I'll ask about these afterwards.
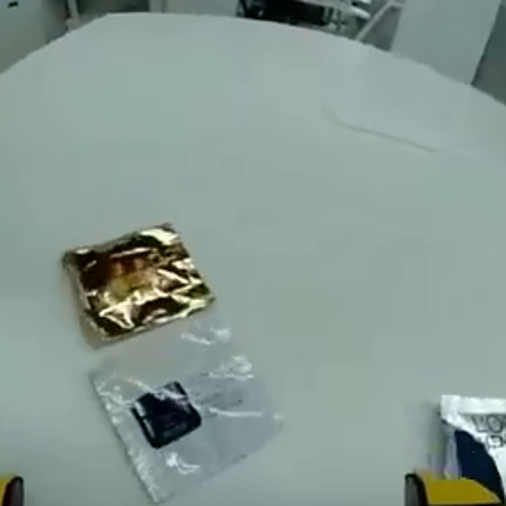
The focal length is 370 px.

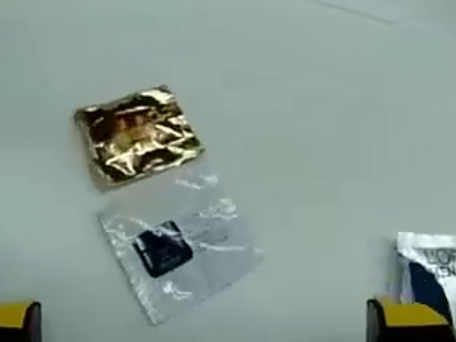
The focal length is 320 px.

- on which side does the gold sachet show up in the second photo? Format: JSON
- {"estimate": "left"}
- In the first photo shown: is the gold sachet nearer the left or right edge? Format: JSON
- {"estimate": "left"}
